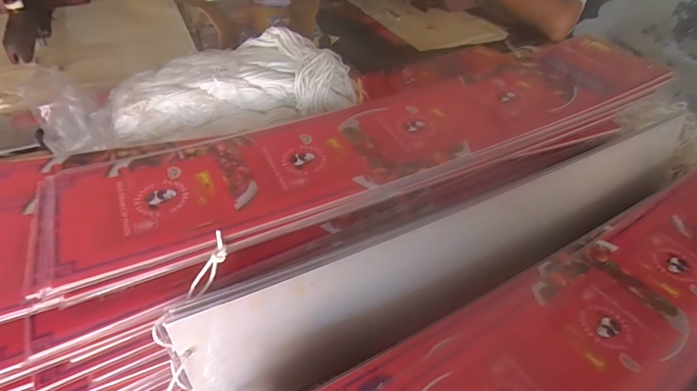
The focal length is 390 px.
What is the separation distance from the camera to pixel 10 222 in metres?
0.276

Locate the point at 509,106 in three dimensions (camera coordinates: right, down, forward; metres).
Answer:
(0.155, -0.086, 0.379)

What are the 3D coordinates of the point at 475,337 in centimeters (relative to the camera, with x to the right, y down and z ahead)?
(9.0, 10.1, 27.9)

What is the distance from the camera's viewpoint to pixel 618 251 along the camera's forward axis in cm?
33.8

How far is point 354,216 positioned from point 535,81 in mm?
247

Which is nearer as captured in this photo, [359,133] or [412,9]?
[359,133]

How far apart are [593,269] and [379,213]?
0.183m

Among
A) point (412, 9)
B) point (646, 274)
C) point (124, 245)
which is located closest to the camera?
point (124, 245)

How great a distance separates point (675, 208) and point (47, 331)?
52.1 centimetres

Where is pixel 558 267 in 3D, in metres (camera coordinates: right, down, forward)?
(0.176, 0.060, 0.330)

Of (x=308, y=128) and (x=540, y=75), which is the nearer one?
(x=308, y=128)

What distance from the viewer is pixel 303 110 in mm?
406

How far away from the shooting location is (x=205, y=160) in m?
0.308

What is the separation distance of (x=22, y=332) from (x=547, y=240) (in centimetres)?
75.5

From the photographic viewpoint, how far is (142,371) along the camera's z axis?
0.279 metres

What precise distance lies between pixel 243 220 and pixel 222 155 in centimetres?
7.2

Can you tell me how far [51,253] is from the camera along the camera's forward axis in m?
0.240

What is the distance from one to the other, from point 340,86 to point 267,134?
5.33 inches

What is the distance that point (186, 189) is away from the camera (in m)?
0.284

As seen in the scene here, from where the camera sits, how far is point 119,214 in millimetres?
263

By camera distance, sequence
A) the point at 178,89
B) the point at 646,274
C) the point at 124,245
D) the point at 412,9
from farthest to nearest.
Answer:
the point at 412,9 → the point at 178,89 → the point at 646,274 → the point at 124,245

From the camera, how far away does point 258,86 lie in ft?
1.297

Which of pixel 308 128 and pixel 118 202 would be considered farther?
pixel 308 128
